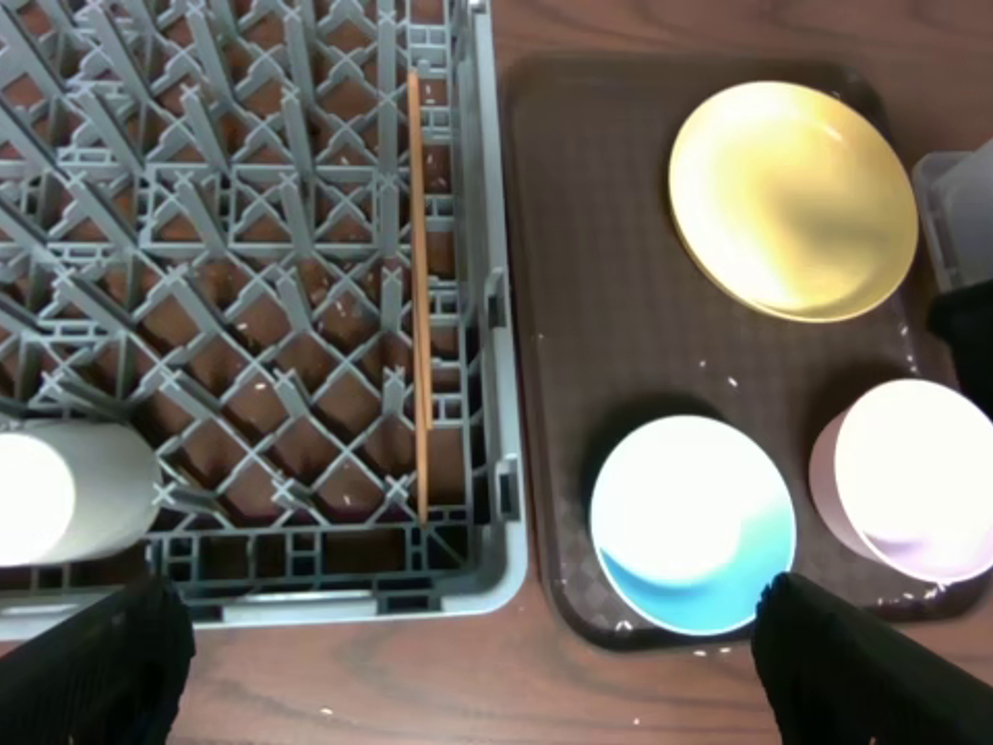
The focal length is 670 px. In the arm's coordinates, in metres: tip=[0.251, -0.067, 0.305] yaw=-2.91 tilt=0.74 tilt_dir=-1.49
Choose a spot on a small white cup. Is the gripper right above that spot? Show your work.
Small white cup: pixel (48, 487)
Spot straight below the gripper: (391, 574)
Offset right in the picture ~ -0.153 m
Offset up in the picture ~ 0.036 m
Picture right, in the arm's axes = (cos(yaw), sin(yaw)) = (cos(-2.91), sin(-2.91)) = (-0.973, -0.230)
Picture up, in the arm's axes = (-sin(yaw), cos(yaw)) = (0.230, -0.973)
Move = offset right * picture right + offset up * picture up = -0.153 * (-0.973, -0.230) + 0.036 * (0.230, -0.973) = (0.157, 0.000) m
Target = tip + move = (0.251, -0.067) + (0.157, 0.000) = (0.408, -0.067) m
Length of the move = sqrt(0.157**2 + 0.000**2) = 0.157 m
Lined up (within 0.02 m)? 0.157 >= 0.02, so no
